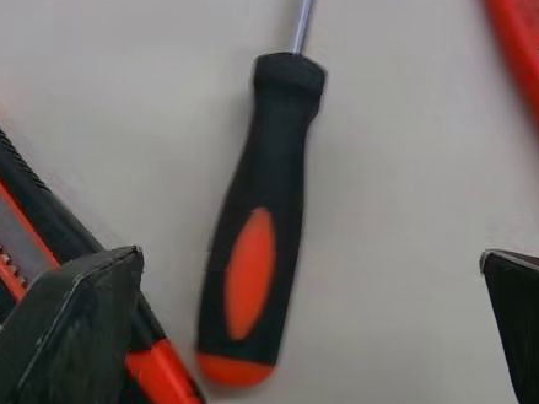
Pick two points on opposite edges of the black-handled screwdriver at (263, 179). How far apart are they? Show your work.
True span ≈ 2.2 cm
Opposite edges: (234, 174), (303, 187)
Span in the image = √((303 - 234)² + (187 - 174)²) = 70 px
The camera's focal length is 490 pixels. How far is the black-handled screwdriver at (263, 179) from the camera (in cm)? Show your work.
Distance = focal length · true span / span in the image = 490 · 2.2 / 70 = 15.4 cm
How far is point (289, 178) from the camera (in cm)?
14.7
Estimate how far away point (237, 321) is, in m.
0.14
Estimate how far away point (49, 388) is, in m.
0.06
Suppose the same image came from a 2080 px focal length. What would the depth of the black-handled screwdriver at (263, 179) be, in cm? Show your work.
Distance = focal length · true span / span in the image = 2080 · 2.2 / 70 = 65.4 cm
